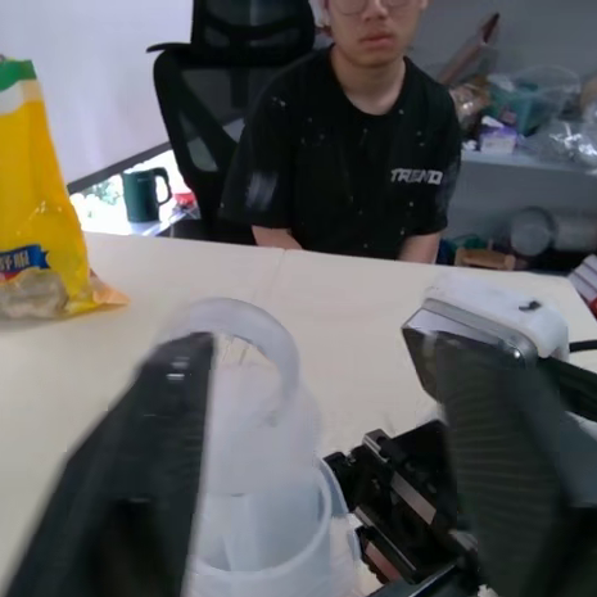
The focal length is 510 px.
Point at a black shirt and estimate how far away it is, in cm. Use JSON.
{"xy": [358, 182], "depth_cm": 93.8}
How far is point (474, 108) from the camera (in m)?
1.427
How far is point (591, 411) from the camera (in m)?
0.141
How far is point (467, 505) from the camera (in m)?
0.092
